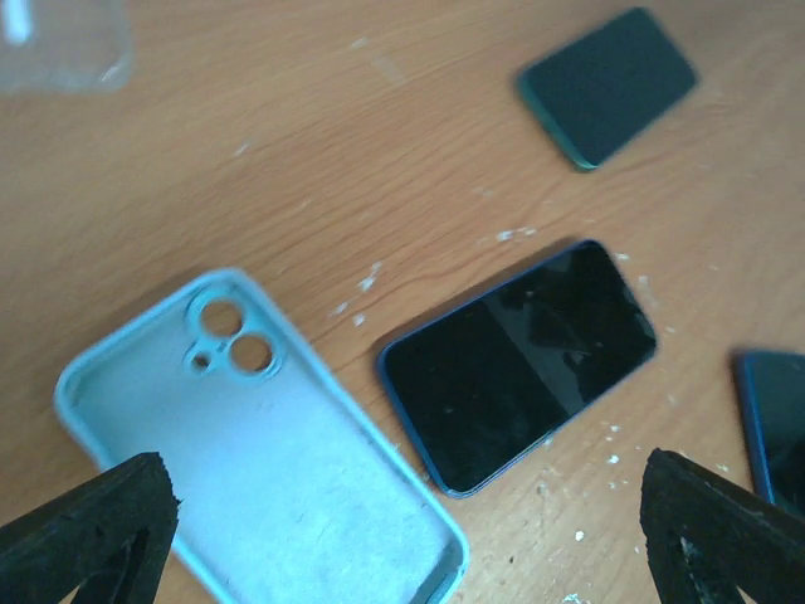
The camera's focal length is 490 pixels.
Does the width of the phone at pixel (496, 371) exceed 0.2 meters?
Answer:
No
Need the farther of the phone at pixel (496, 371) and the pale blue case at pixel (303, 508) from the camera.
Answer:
The phone is further.
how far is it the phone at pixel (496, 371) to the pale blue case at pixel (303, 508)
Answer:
Just about 10.0 centimeters.
